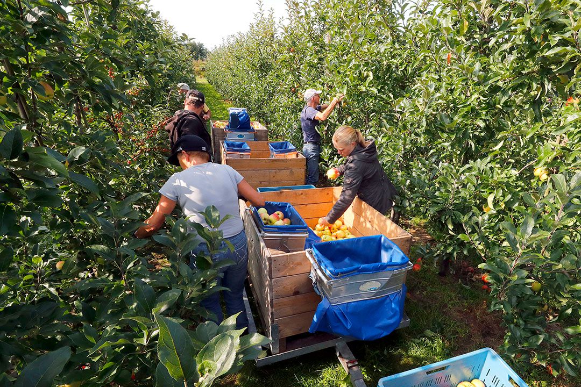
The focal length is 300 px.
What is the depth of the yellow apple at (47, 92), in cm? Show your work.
Opposite edges: (45, 81), (45, 100)
Actual span ≈ 10.7 cm
Span in pixels = 100 − 81 = 19 px
Distance from the camera = focal length × actual span / span in pixels = 300 × 10.7 / 19 = 168.9 cm
